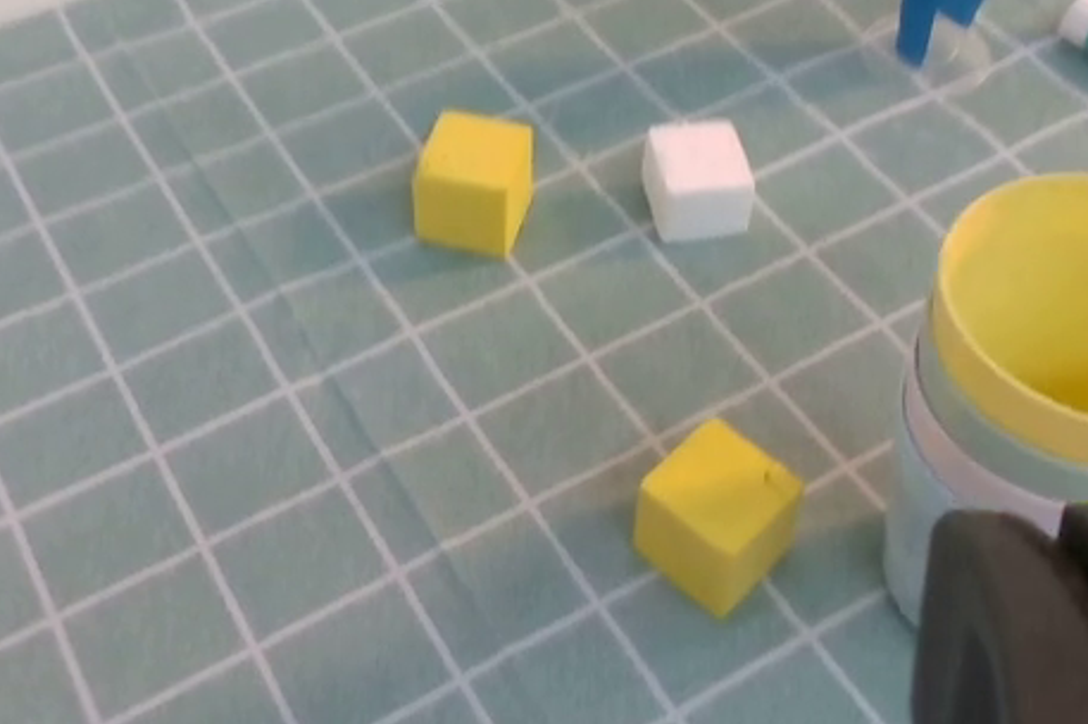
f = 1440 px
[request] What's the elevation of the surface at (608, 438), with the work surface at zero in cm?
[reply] Its height is 0.0 cm.
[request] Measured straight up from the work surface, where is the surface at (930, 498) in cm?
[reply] Its height is 7.9 cm.
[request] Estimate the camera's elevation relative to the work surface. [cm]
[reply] It's 39.8 cm up.
